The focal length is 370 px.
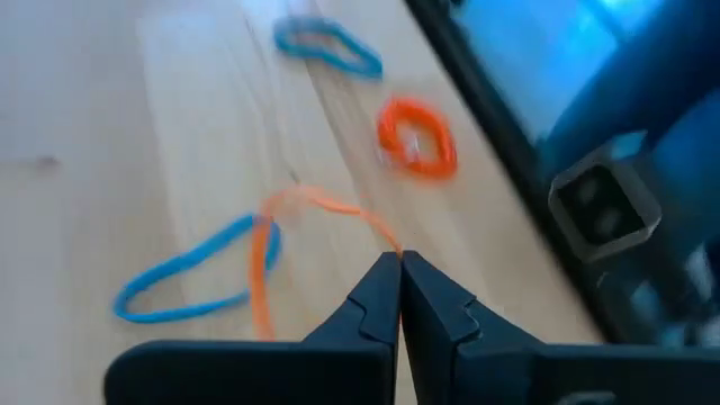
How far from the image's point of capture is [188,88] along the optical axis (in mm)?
213

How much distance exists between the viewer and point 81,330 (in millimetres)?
151

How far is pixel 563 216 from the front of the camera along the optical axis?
0.198 metres

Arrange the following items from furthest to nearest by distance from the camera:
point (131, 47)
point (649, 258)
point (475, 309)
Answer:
point (131, 47) > point (649, 258) > point (475, 309)

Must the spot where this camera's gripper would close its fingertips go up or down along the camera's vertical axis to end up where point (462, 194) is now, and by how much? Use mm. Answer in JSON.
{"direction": "up", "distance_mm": 26}

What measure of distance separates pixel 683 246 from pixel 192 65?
0.275m

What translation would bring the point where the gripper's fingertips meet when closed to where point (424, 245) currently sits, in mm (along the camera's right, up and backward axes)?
(22, -2, -84)

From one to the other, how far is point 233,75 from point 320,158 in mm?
78

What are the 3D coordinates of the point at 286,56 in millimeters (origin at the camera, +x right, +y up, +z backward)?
(-50, 97, -236)

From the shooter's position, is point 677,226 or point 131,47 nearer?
point 677,226

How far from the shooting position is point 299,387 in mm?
35

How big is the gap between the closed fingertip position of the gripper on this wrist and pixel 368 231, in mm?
82

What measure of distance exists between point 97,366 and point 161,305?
0.103 ft

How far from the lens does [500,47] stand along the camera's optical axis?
27.4 centimetres

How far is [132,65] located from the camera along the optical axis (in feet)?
0.703

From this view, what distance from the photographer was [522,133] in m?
0.236

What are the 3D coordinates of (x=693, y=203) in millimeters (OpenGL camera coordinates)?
(149, 1, -162)

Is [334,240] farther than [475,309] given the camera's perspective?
Yes

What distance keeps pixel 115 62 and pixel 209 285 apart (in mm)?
151

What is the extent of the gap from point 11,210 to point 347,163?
162mm

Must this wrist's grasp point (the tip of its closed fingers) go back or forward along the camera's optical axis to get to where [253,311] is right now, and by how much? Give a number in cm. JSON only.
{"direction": "forward", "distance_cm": 5.6}

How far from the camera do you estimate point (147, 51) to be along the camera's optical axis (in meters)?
0.221

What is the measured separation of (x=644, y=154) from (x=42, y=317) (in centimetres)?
27.6

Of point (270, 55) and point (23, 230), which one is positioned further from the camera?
point (270, 55)

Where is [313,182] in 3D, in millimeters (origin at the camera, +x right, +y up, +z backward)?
(-27, 13, -199)

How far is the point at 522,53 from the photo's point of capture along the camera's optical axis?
0.904 feet

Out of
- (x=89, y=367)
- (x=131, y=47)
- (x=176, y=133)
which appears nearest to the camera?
(x=89, y=367)
